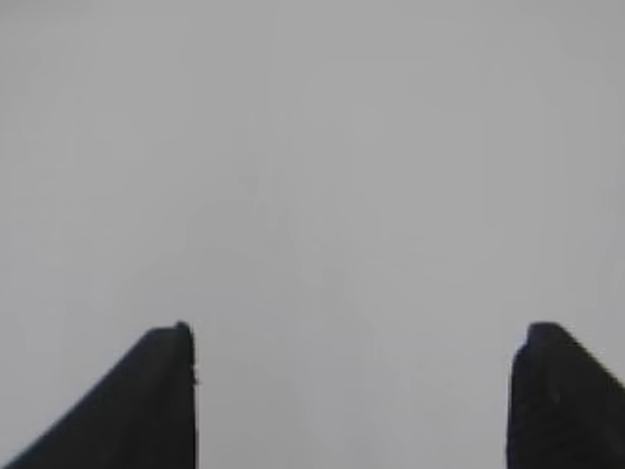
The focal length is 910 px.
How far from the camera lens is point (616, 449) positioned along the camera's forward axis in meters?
0.09

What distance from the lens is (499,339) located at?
0.39 metres

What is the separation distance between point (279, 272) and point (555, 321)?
12.1cm

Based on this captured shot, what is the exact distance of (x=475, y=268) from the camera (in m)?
0.41

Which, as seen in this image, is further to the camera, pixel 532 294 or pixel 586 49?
pixel 586 49

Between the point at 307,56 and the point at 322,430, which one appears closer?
the point at 322,430

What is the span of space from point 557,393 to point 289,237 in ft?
1.04

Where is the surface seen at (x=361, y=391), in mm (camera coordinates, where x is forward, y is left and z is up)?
(370, -20, -62)

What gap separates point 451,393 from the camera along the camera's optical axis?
14.60 inches

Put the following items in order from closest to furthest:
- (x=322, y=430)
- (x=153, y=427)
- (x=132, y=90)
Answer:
(x=153, y=427)
(x=322, y=430)
(x=132, y=90)

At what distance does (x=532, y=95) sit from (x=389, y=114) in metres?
0.08

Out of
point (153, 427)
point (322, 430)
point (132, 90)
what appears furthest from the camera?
point (132, 90)

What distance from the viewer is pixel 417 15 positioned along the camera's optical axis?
19.98 inches

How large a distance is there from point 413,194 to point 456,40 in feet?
0.38

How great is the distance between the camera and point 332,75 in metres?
0.47

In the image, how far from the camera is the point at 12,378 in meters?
0.37

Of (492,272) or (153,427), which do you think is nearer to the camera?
(153,427)

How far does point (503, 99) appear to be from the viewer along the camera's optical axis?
0.47 m

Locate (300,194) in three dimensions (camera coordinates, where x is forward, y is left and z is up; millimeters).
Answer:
(428, 6, 19)

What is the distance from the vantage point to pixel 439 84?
47.5cm

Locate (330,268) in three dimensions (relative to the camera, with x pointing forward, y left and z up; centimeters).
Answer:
(40.4, -0.8, -1.5)

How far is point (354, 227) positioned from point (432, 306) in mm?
52

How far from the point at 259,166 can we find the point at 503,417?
0.532 feet
